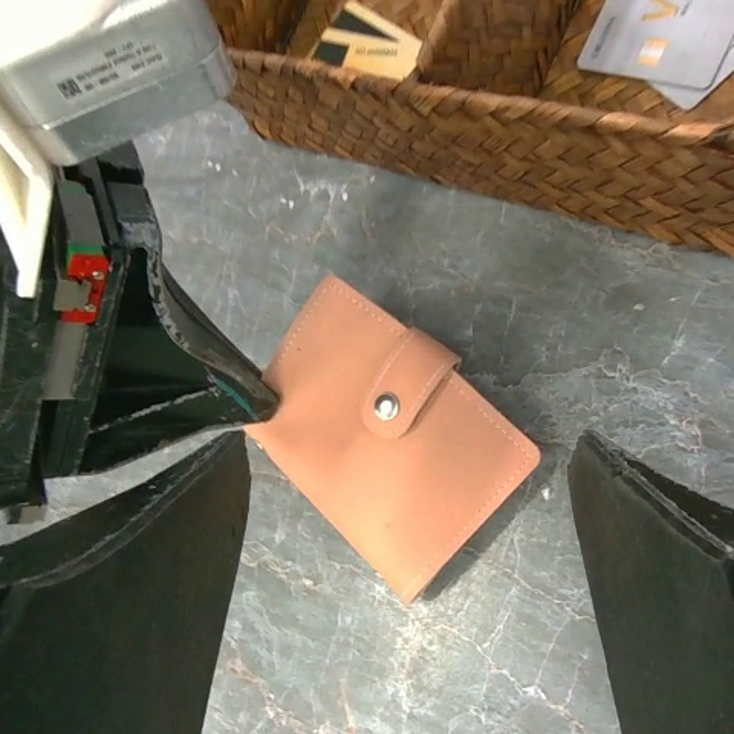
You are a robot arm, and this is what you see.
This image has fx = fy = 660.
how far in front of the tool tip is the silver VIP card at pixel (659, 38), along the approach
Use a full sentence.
The remaining forward travel before the fingers are even with the silver VIP card at pixel (659, 38) is 17.5 centimeters.
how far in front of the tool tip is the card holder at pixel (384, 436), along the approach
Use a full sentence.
The remaining forward travel before the fingers are even with the card holder at pixel (384, 436) is 5.2 centimeters.
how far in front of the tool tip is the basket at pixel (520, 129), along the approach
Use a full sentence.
The remaining forward travel before the fingers are even with the basket at pixel (520, 129) is 10.2 centimeters.
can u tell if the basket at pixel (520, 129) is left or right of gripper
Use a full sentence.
The basket at pixel (520, 129) lies to the gripper's right.
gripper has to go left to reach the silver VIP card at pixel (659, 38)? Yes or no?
No.
